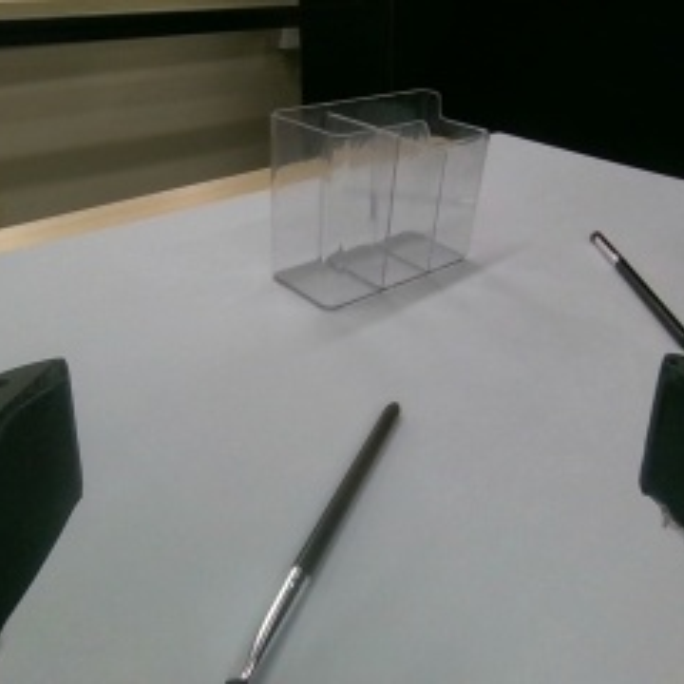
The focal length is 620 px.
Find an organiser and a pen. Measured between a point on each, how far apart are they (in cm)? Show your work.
Organiser: pixel (377, 163), depth: about 32.7 cm
Pen: pixel (608, 249), depth: about 43.1 cm
Gap in the image plane: about 17.7 cm
Depth gap = 43.1 - 32.7 = 10.4 cm
Straight-line distance = sqrt(gap in the image plane^2 + depth gap^2) = sqrt(17.7^2 + 10.4^2) = 20.5 cm
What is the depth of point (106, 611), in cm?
19.5
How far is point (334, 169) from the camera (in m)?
0.31
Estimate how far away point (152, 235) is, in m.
0.44
